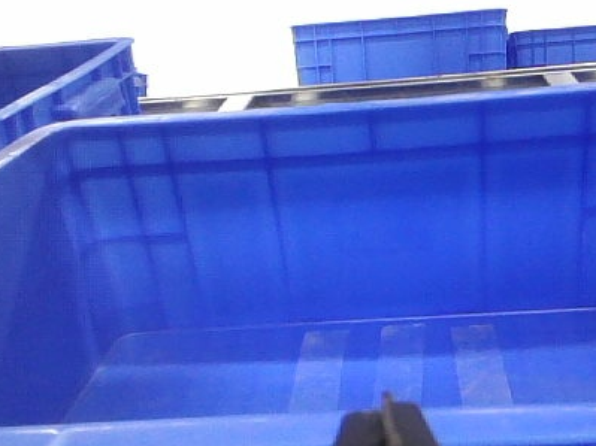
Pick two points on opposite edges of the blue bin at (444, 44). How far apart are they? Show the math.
Real span ≈ 42.5 cm
Edge pixels: (296, 56), (505, 38)
Span in the image = √((505 − 296)² + (56 − 38)²) = 210 px
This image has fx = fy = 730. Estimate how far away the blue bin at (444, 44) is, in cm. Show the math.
Depth = focal length × real span ÷ span in the image = 730 × 42.5 ÷ 210 = 147.7 cm
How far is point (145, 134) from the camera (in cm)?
47.5
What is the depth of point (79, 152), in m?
0.48
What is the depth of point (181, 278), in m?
0.52
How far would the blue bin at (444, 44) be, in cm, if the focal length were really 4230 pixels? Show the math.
Depth = focal length × real span ÷ span in the image = 4230 × 42.5 ÷ 210 = 856.1 cm
